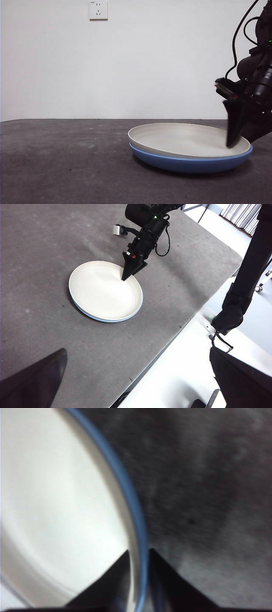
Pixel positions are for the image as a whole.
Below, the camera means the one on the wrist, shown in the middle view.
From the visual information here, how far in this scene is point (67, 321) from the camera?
47.2cm

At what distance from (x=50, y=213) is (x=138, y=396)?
0.68 m

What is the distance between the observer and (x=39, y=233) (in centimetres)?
62.0

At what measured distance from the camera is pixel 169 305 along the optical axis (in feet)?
2.01

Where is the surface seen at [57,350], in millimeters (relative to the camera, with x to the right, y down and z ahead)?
(-180, 97, 425)

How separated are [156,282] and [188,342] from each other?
228 mm

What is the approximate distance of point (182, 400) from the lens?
44.7 cm

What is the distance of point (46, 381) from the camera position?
0.10m

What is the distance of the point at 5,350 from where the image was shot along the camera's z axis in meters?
0.39

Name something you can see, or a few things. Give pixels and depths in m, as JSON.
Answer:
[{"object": "white plate", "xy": [104, 289], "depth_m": 0.558}, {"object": "desk", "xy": [43, 246], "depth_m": 0.590}]

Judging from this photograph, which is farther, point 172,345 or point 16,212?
point 16,212

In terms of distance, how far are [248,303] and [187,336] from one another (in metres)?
0.18

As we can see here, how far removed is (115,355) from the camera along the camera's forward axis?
0.46 meters

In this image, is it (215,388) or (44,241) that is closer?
(215,388)

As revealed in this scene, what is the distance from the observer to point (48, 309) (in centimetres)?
47.5

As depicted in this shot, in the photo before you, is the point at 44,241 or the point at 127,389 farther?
the point at 44,241

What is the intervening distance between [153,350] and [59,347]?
227mm

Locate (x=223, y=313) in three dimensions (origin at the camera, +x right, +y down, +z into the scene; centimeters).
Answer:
(24.5, 2.2, 56.7)
